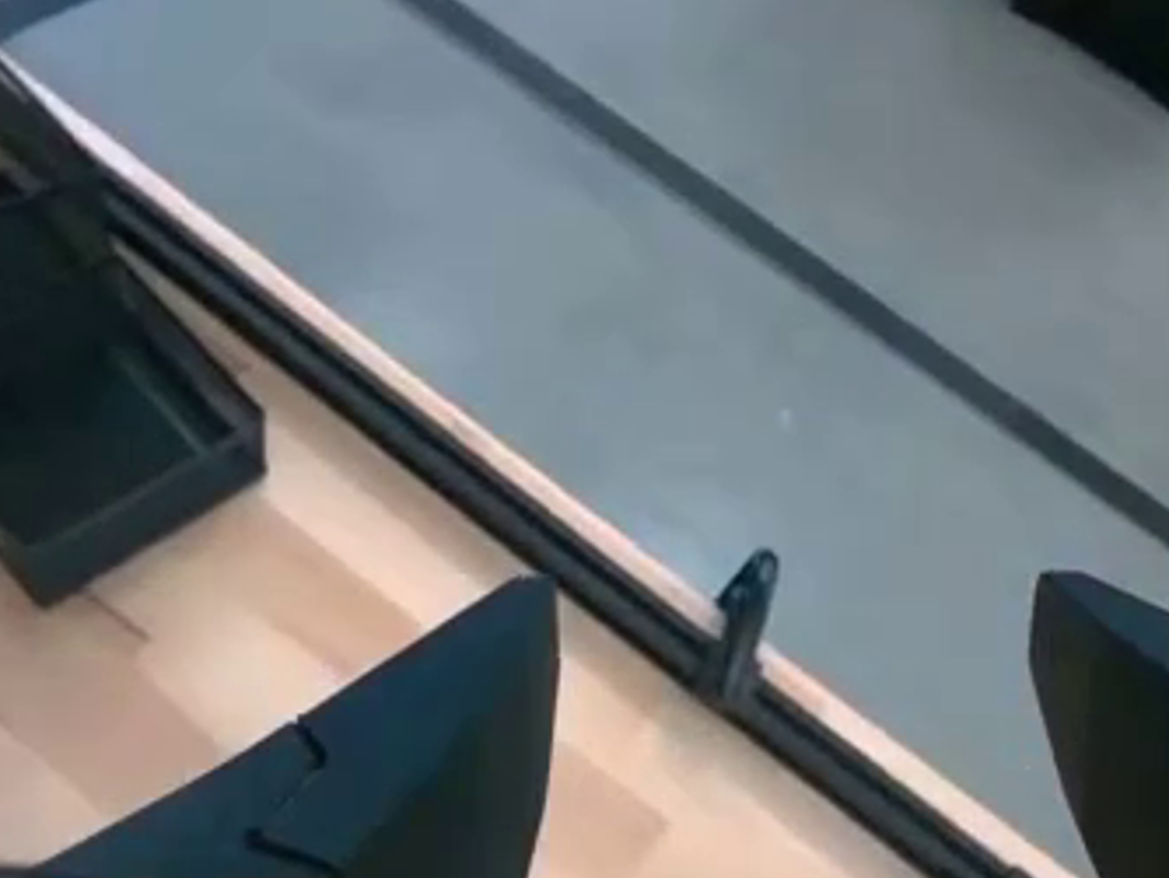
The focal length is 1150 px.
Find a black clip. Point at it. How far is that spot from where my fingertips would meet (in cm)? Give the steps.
Where the fingertips would meet: at (829, 641), depth ≈ 10.9 cm
Black clip: at (743, 603), depth ≈ 49.7 cm
Ahead = object depth - fingertip depth = 49.7 - 10.9 = 38.8 cm
Right of the fingertips ≈ 0.0 cm
Down from the fingertips ≈ 4.9 cm
Distance = √(ahead² + right² + down²) = √(38.8² + 0.0² + 4.9²) = 39.1 cm
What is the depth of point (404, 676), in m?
0.082
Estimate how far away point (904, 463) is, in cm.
168.4
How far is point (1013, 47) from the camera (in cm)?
233.1
